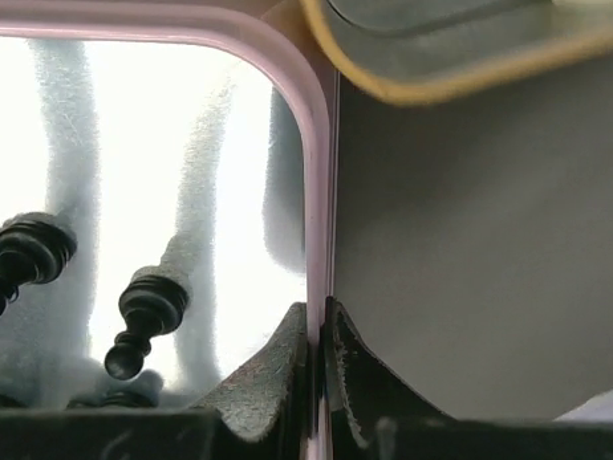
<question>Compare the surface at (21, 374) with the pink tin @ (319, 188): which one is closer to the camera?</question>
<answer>the pink tin @ (319, 188)</answer>
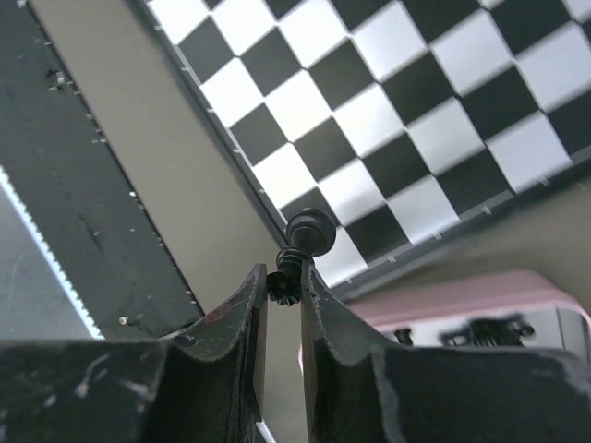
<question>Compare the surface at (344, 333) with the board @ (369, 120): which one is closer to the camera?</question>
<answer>the surface at (344, 333)</answer>
